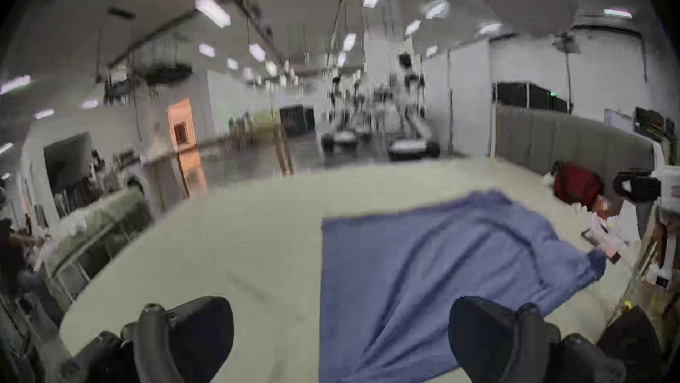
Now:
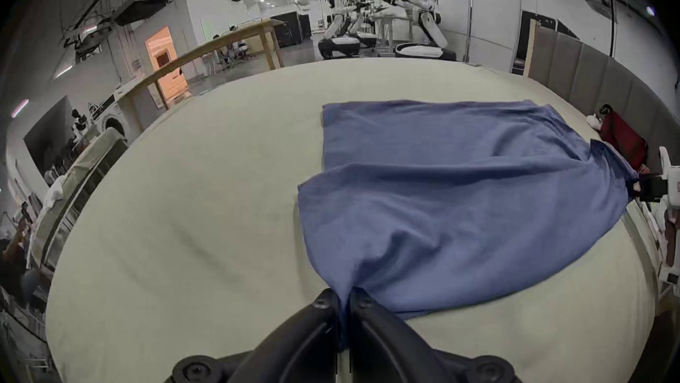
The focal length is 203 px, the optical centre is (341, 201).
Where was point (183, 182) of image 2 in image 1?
[235, 258]
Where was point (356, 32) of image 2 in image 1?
[354, 126]
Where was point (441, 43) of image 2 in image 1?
[425, 135]
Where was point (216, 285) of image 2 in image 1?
[269, 309]
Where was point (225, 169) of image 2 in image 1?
[266, 254]
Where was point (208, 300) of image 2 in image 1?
[265, 315]
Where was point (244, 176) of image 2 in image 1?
[280, 260]
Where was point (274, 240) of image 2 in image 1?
[299, 290]
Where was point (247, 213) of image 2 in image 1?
[284, 278]
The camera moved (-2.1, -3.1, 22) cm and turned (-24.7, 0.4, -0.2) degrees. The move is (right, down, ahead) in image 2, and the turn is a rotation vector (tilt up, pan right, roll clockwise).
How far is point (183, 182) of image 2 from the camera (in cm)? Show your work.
Match in image 1: (235, 258)
Lens distortion: too large to triangulate
Estimated depth ≈ 25.8 cm
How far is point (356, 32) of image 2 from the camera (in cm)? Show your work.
Match in image 1: (354, 126)
Lens distortion: too large to triangulate
Estimated depth ≈ 348.3 cm
